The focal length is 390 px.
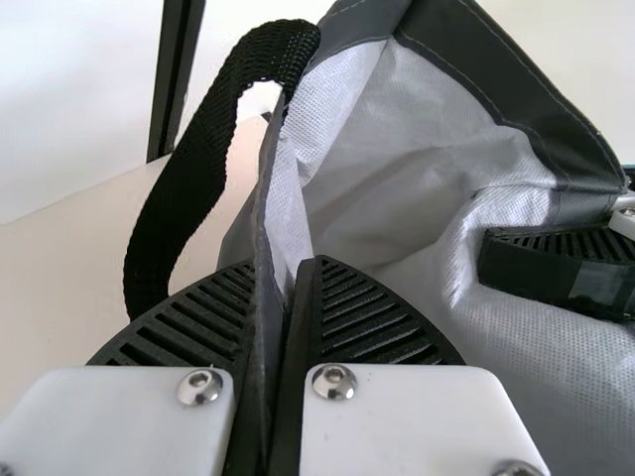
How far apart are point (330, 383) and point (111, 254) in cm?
37.9

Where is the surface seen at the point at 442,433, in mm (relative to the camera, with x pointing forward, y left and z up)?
(62, -20, -32)

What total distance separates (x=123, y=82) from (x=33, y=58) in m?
0.076

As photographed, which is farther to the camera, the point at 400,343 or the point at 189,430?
the point at 400,343

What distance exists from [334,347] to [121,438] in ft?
0.142

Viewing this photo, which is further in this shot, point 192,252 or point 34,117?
point 192,252

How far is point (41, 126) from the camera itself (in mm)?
301

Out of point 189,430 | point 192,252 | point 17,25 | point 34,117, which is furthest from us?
point 192,252

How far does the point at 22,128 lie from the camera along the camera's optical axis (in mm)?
291

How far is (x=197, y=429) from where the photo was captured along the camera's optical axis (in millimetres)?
62

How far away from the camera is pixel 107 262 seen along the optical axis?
38.1 cm

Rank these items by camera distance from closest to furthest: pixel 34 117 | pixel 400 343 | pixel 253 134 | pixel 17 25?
pixel 400 343 → pixel 17 25 → pixel 34 117 → pixel 253 134

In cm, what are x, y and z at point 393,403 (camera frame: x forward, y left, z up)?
(6.6, -1.3, -2.9)

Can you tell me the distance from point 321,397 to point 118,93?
0.350 m

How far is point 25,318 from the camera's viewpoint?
331 millimetres

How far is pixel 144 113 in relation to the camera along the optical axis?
1.230ft

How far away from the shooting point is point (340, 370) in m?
0.071

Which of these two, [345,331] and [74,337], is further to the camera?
[74,337]

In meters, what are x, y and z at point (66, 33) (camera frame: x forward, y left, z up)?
(0.258, 0.169, 0.134)

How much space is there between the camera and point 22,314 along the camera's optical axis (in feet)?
1.087

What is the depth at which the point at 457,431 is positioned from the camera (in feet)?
0.203

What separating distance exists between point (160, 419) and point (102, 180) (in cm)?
41.3

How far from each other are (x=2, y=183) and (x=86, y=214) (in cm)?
8.1
